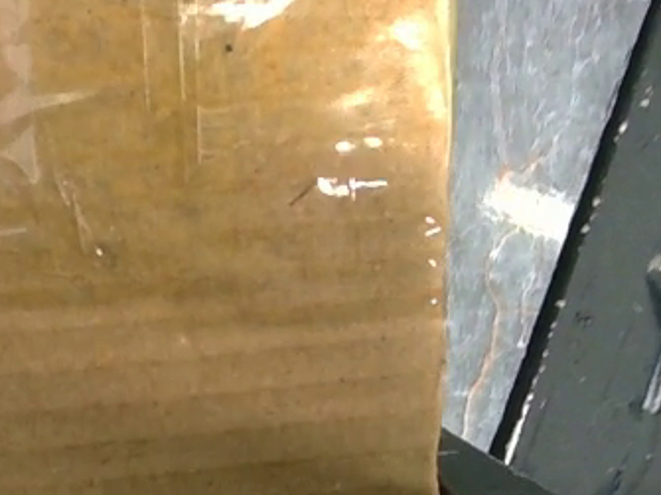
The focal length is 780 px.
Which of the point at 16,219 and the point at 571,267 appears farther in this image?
the point at 571,267

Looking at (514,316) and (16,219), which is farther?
(514,316)

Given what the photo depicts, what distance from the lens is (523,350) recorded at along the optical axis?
0.33 m

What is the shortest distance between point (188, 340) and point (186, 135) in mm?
19

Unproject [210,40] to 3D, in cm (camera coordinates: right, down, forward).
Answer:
(-1.1, -1.8, 6.9)

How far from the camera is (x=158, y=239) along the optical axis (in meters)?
0.07

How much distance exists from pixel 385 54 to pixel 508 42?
0.823 feet

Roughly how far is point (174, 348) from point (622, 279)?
1.005 feet

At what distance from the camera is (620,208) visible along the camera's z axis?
0.34 meters

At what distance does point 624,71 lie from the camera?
336 mm

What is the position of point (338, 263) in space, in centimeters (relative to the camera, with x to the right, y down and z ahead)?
(0.1, 0.2, 7.4)

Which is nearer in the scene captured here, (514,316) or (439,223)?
(439,223)

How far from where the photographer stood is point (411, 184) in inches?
2.93

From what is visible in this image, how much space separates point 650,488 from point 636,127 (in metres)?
0.16

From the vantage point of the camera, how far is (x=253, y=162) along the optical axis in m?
0.07

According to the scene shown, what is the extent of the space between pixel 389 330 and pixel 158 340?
0.02 meters

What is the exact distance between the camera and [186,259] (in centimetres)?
7.1

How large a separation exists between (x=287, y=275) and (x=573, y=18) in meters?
0.28

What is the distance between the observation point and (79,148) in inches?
2.70

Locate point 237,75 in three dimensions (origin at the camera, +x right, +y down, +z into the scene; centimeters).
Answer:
(-0.9, -1.5, 7.0)

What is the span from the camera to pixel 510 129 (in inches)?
12.30
